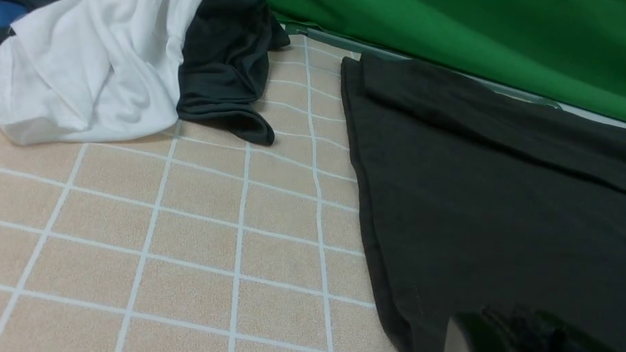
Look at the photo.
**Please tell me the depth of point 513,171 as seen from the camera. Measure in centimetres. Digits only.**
50.6

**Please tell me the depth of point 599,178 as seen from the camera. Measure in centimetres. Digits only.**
54.4

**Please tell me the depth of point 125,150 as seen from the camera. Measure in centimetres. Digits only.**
36.3

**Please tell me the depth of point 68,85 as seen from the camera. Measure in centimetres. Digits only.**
36.8

